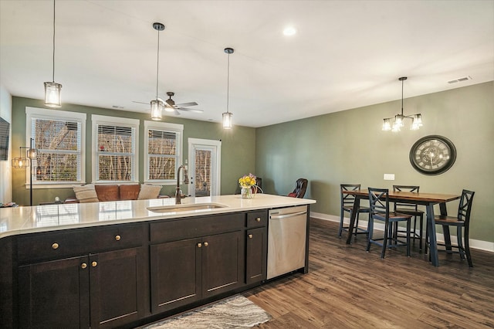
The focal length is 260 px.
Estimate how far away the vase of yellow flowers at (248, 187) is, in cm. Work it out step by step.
Edges: (249, 173), (249, 198)
True size ≈ 32.2 cm
Size in the image = 198 − 173 = 25 px
Depth = focal length × true size ÷ size in the image = 260 × 32.2 ÷ 25 = 334.9 cm
